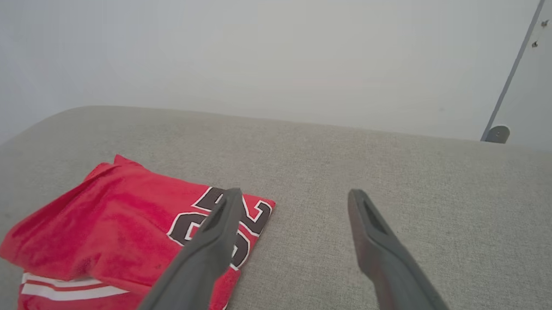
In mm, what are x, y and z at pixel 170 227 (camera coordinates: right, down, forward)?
(-98, 68, 257)

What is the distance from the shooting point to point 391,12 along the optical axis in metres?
0.470

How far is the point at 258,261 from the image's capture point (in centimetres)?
25.8

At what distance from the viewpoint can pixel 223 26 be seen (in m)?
0.591

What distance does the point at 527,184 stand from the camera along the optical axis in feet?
0.991

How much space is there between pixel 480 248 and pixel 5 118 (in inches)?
51.41

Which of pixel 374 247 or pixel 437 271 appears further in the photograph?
pixel 437 271

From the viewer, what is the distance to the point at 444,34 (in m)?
0.464

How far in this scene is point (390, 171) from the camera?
0.334 metres

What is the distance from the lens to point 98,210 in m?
0.267

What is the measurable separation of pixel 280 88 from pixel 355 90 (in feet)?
0.583

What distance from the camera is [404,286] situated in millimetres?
64

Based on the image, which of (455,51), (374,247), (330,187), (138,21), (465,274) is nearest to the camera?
(374,247)

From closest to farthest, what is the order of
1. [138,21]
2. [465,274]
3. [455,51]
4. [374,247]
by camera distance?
1. [374,247]
2. [465,274]
3. [455,51]
4. [138,21]

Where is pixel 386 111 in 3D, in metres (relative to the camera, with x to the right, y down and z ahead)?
(0.253, -0.099, 0.601)

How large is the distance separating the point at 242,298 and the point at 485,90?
0.574 metres

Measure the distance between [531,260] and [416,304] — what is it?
27.5 centimetres

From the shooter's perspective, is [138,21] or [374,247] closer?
[374,247]

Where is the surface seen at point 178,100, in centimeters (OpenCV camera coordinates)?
(-27.6, -15.4, 77.6)

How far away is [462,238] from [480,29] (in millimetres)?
398

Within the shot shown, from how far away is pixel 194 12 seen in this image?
58.9cm

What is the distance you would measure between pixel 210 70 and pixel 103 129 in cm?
28.0

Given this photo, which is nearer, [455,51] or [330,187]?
[330,187]
